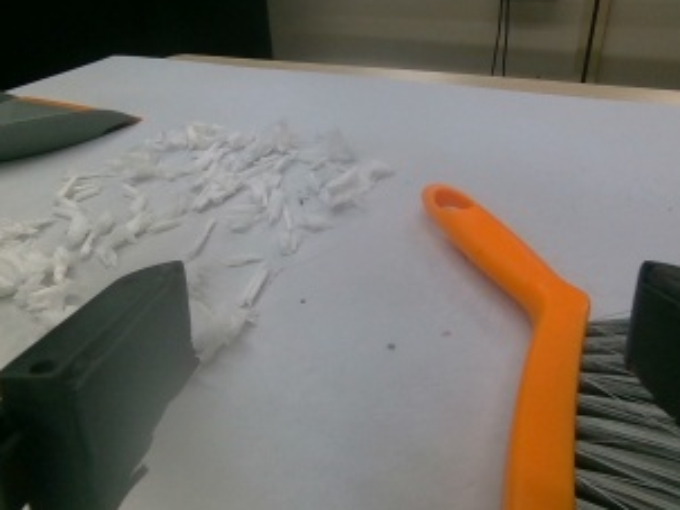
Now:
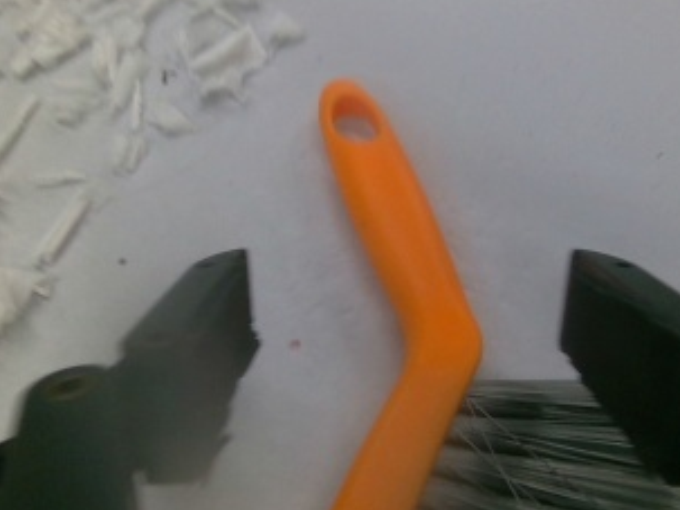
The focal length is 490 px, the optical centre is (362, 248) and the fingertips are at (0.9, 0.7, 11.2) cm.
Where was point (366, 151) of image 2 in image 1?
[465, 215]
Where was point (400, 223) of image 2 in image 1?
[504, 251]
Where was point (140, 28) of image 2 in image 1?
[279, 176]
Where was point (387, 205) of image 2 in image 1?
[491, 243]
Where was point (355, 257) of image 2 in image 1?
[473, 282]
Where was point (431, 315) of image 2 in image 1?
[545, 295]
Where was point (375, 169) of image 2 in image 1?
[475, 226]
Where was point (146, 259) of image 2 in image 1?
[320, 299]
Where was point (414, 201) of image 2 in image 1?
[508, 240]
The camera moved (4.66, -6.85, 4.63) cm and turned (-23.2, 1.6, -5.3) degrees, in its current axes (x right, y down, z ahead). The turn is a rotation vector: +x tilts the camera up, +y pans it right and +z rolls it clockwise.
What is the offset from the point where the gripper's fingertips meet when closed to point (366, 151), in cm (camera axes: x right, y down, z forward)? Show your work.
In image 1: (465, 215)
Lens distortion: small
Corrected for the turn = (465, 215) rotated by (23.2, -1.6, 5.3) degrees = (474, 10)
Parallax in y = 10 - 151 = -141 px
Pixels from centre = 10 - 248 = -238 px
Depth = (focal length * move down - pixels from centre * move ahead) / parallax = (490 * (-6.85) - (-238) * 4.63) / (-141) = (-3356.5 - (-1101.94)) / (-141) = -2254.56 / (-141) = 16.0 cm
Right of the camera = (x - centre x) * depth / focal length = (366 - 362) * 16.0 / 490 = 0.1 cm
Down from the camera = (y - centre y) * depth / focal length = (151 - 248) * 16.0 / 490 = -3.2 cm
Offset = (right, down, depth) - fingertips = (0.1, -3.2, 16.0) - (0.9, 0.7, 11.2) = (-0.8, -3.9, 4.8) cm
Between the fingers? no
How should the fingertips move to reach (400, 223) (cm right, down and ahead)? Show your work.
In image 1: (504, 251)
Lens distortion: small
Corrected for the turn = (504, 251) rotated by (23.2, -1.6, 5.3) degrees = (508, 57)
Parallax in y = 57 - 223 = -166 px
Pixels from centre = 57 - 248 = -191 px
Depth = (focal length * move down - pixels from centre * move ahead) / parallax = (490 * (-6.85) - (-191) * 4.63) / (-166) = (-3356.5 - (-884.33)) / (-166) = -2472.17 / (-166) = 14.9 cm
Right of the camera = (x - centre x) * depth / focal length = (400 - 362) * 14.9 / 490 = 1.2 cm
Down from the camera = (y - centre y) * depth / focal length = (223 - 248) * 14.9 / 490 = -0.8 cm
Offset = (right, down, depth) - fingertips = (1.2, -0.8, 14.9) - (0.9, 0.7, 11.2) = (0.3, -1.5, 3.7) cm
Between the fingers? no
